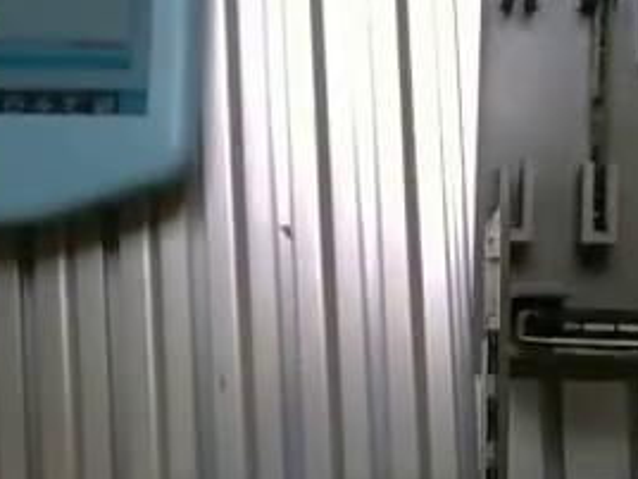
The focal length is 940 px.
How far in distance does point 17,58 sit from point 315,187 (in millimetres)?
139

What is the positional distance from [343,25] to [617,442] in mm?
232

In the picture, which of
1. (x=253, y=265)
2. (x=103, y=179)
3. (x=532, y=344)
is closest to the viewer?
(x=532, y=344)

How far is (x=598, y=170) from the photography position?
0.41 meters

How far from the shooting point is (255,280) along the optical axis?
440mm

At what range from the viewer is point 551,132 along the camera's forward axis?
0.43 meters

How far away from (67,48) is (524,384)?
25.0 centimetres

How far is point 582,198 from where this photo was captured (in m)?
0.40

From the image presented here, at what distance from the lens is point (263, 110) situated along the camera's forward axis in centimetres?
45.1

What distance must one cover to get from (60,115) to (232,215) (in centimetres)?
8.5

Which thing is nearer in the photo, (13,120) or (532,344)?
(532,344)

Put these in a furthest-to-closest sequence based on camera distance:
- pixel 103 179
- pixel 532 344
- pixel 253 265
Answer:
pixel 253 265, pixel 103 179, pixel 532 344

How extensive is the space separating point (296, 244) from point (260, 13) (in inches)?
4.33

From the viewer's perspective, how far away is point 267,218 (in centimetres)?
44.4

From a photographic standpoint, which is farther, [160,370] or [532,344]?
[160,370]

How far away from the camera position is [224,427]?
0.43 m

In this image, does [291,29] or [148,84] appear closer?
[148,84]

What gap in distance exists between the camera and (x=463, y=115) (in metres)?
0.44

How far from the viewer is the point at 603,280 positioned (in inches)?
16.30

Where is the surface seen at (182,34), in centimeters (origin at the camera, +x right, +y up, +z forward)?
(-5.7, 8.6, 42.1)

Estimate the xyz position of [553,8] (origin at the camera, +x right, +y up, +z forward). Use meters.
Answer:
(0.108, 0.106, 0.435)

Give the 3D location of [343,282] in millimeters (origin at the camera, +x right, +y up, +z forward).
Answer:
(12, -20, 436)

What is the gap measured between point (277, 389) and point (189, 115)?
0.13m
